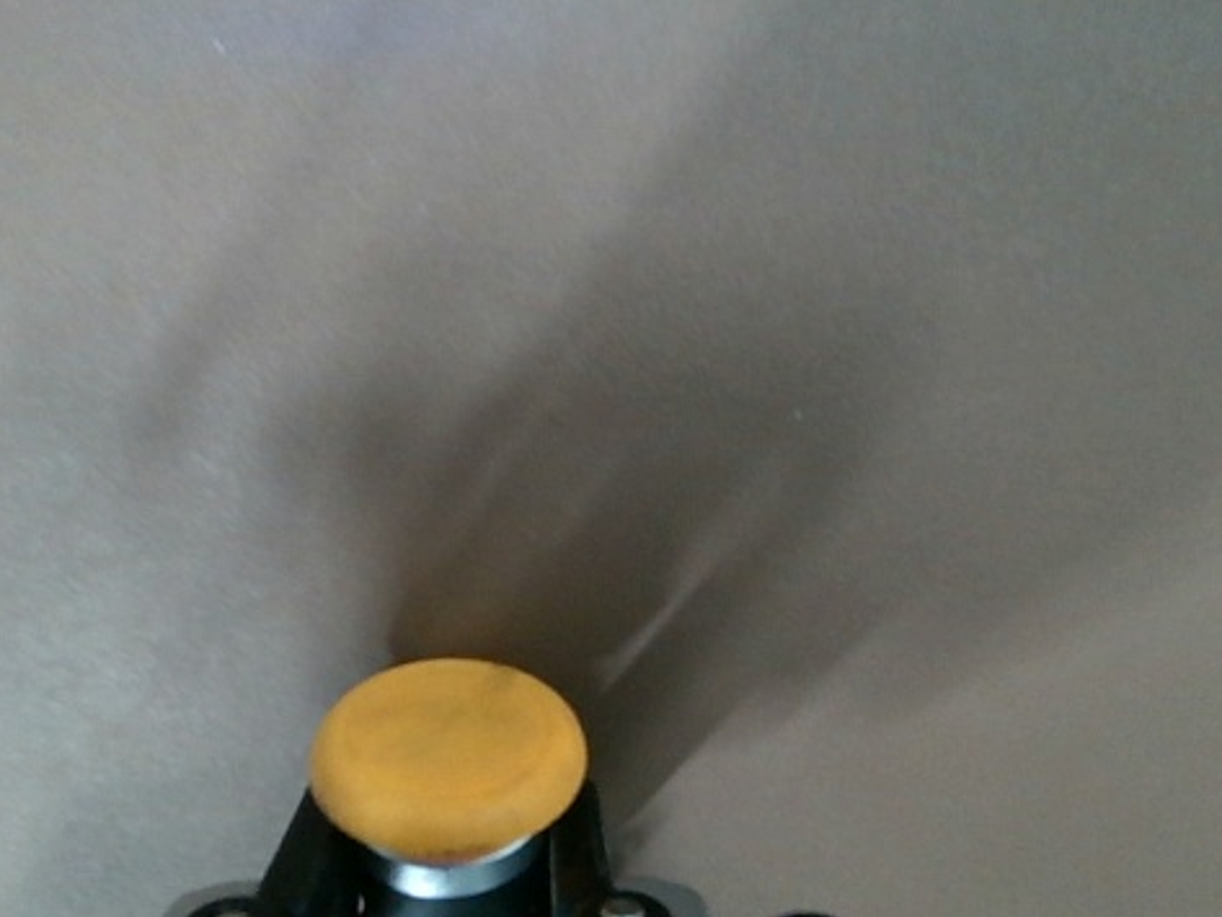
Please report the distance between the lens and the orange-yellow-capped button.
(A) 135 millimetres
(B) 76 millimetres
A
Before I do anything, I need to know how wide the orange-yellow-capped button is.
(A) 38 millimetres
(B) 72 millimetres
A
